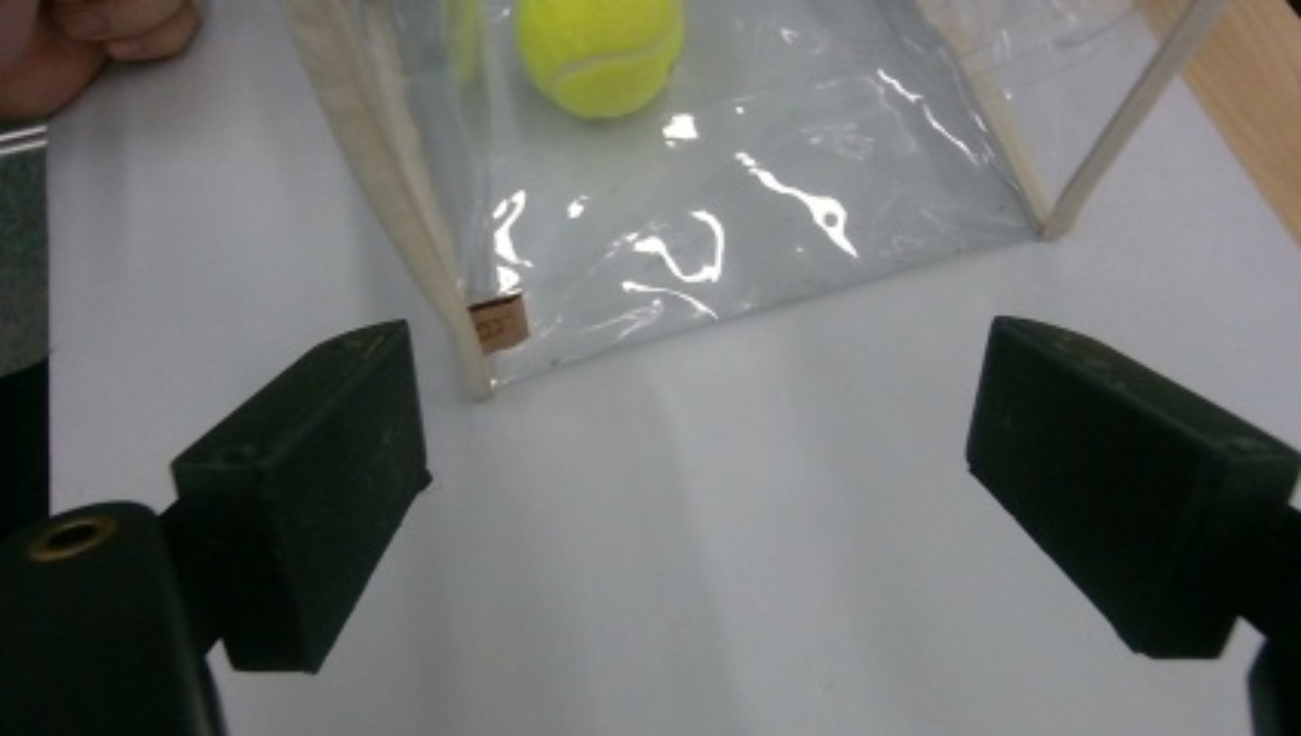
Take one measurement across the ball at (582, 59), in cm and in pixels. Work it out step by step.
Physical size ~ 5.9 cm
Edges: (523, 59), (676, 59)
Size in pixels = 676 - 523 = 153 px
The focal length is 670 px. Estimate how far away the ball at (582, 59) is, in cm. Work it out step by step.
Depth = focal length * physical size / size in pixels = 670 * 5.9 / 153 = 25.8 cm
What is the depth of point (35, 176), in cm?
33.3
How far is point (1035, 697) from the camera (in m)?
0.220
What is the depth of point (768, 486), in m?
0.243
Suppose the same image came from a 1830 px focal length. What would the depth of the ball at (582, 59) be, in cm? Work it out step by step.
Depth = focal length * physical size / size in pixels = 1830 * 5.9 / 153 = 70.6 cm
